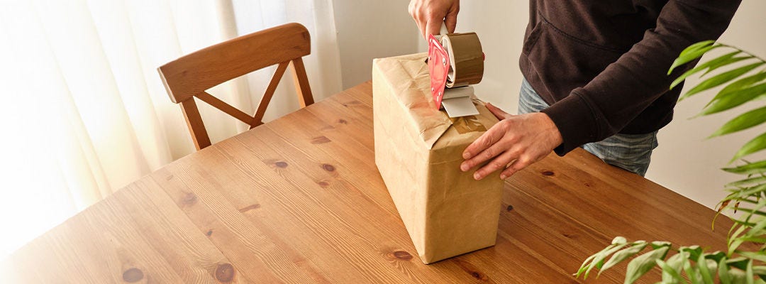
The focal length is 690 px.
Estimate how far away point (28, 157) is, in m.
1.885
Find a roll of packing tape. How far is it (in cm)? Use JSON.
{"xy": [463, 59], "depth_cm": 116.1}
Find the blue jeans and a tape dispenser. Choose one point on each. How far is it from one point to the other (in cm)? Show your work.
Blue jeans: at (606, 148), depth: about 159.6 cm
Tape dispenser: at (455, 71), depth: about 116.4 cm
Offset in the image plane: about 41.7 cm
Depth offset = 159.6 - 116.4 = 43.2 cm
Straight-line distance = sqrt(offset in the image plane^2 + depth offset^2) = sqrt(41.7^2 + 43.2^2) = 60.0 cm
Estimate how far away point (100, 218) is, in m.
1.391
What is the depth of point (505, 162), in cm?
118.3
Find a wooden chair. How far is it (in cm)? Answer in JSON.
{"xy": [235, 66], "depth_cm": 172.2}
